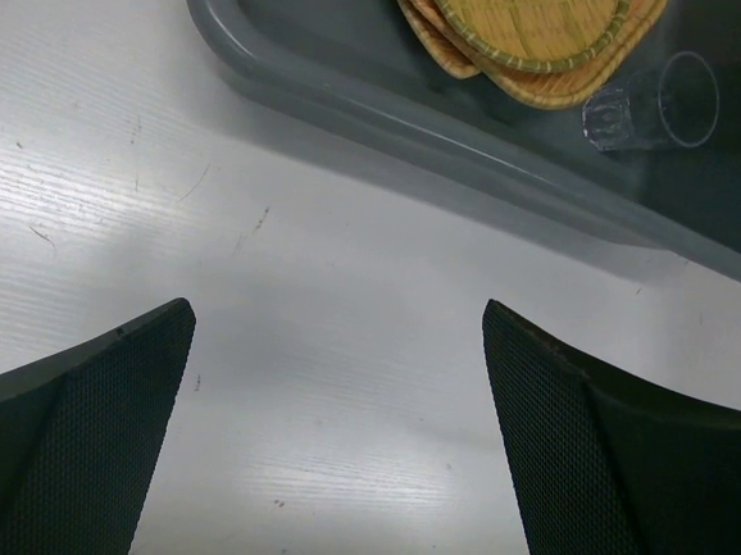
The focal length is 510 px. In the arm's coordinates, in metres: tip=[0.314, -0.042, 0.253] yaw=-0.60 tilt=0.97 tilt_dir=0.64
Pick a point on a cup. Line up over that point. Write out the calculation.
Cup: pixel (651, 114)
Where the gripper would land: (208, 278)
Gap right in the picture ~ 0.362 m
Gap up in the picture ~ 0.141 m
Picture right, in the arm's axes = (cos(yaw), sin(yaw)) = (cos(-0.60), sin(-0.60)) = (0.825, -0.565)
Picture up, in the arm's axes = (-sin(yaw), cos(yaw)) = (0.565, 0.825)
Move = gap right * picture right + gap up * picture up = 0.362 * (0.825, -0.565) + 0.141 * (0.565, 0.825) = (0.378, -0.088) m
New position = tip + move = (0.314, -0.042) + (0.378, -0.088) = (0.692, -0.130) m
Distance to move = sqrt(0.378**2 + (-0.088)**2) = 0.388 m
Lined up to begin with (within 0.02 m)? 0.388 >= 0.02, so no
